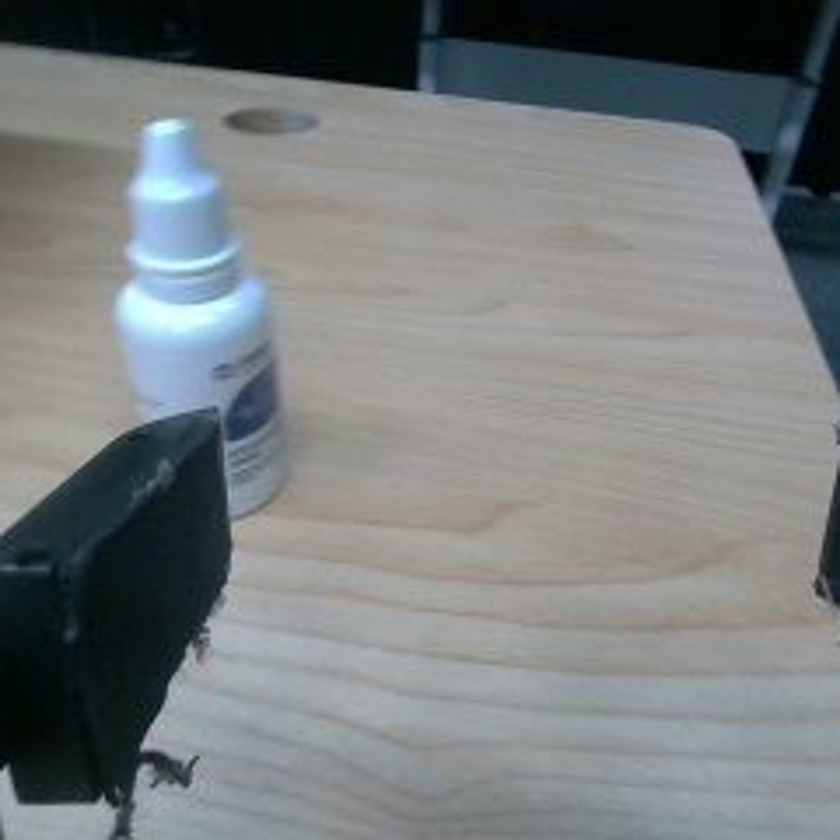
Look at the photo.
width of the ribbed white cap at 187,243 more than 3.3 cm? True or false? false
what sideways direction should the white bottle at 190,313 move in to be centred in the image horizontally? right
